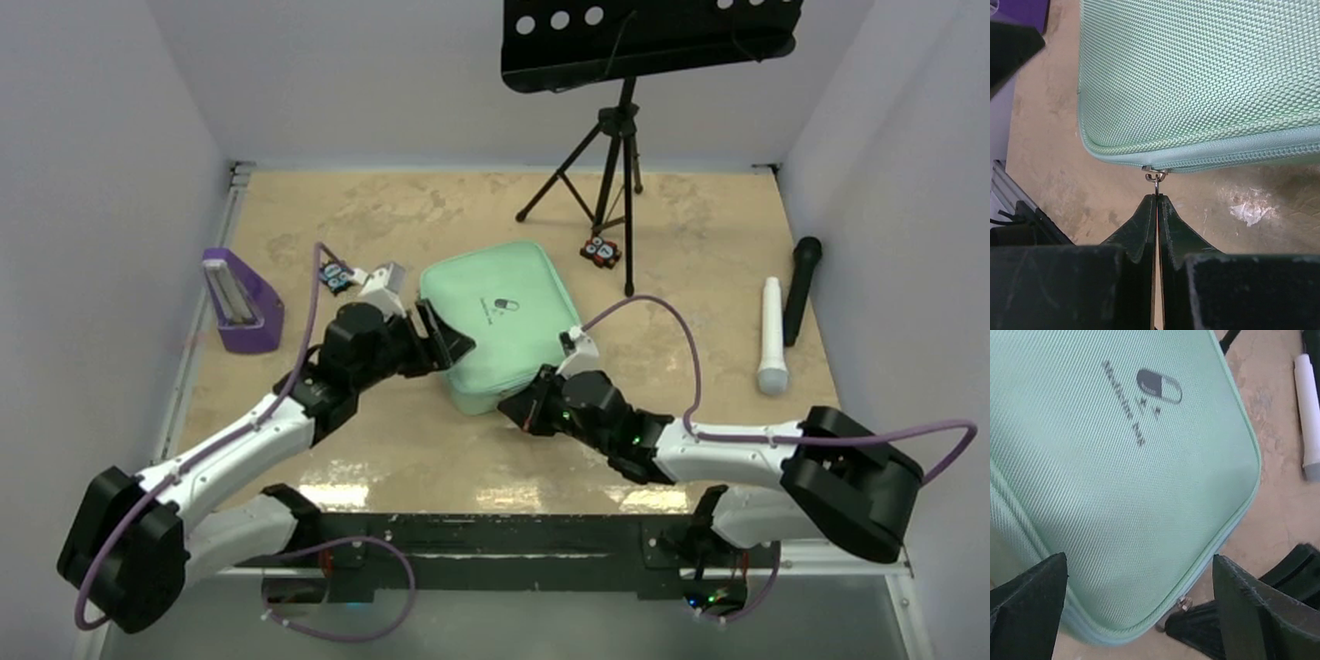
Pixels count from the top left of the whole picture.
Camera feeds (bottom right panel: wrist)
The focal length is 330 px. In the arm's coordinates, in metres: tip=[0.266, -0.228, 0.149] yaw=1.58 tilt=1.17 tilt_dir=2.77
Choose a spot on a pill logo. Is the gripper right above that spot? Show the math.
Pill logo: at (1158, 384)
Where the gripper would land: (1089, 562)
Error right in the picture ≈ 0.041 m
Error up in the picture ≈ 0.117 m
Picture right, in the arm's axes = (cos(yaw), sin(yaw)) = (cos(1.58), sin(1.58)) = (-0.009, 1.000)
Picture up, in the arm's axes = (-sin(yaw), cos(yaw)) = (-1.000, -0.009)
Move = error right × picture right + error up × picture up = 0.041 × (-0.009, 1.000) + 0.117 × (-1.000, -0.009) = (-0.117, 0.040) m
Goal = tip + move = (0.266, -0.228) + (-0.117, 0.040) = (0.149, -0.188) m
Length of the move = √((-0.117)² + 0.040²) = 0.124 m
Lined up (within 0.02 m)? 0.124 ≥ 0.02, so no
